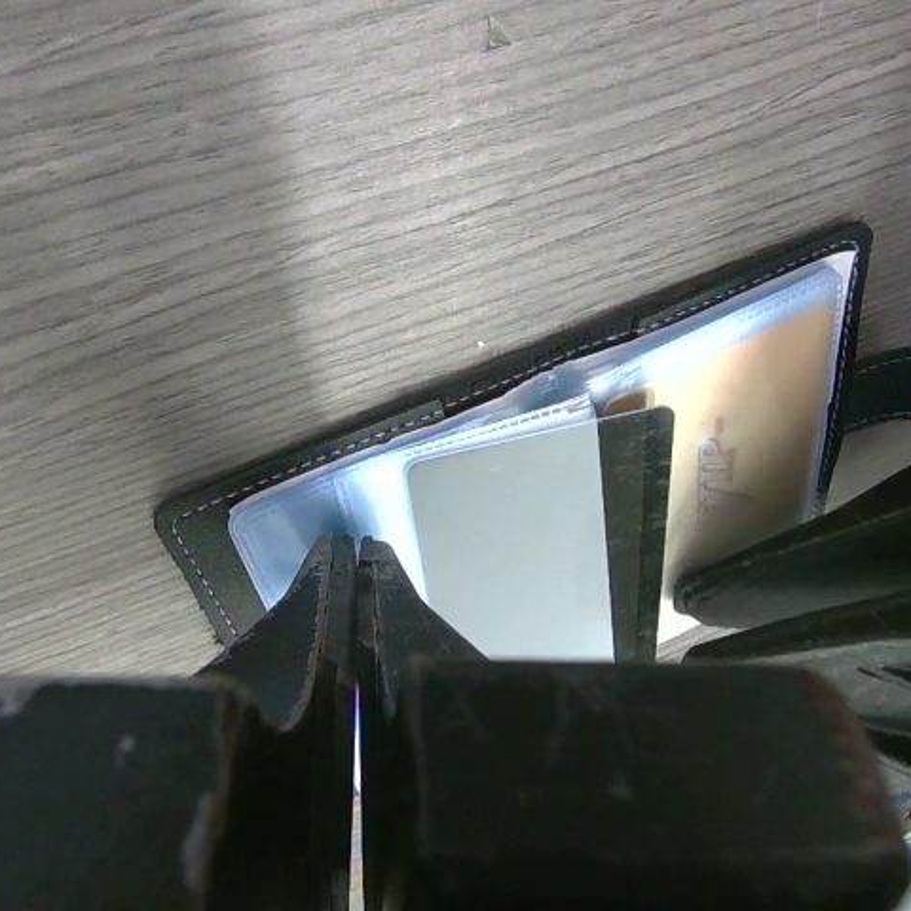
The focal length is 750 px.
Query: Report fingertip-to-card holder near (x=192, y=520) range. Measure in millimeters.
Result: approximately 32mm
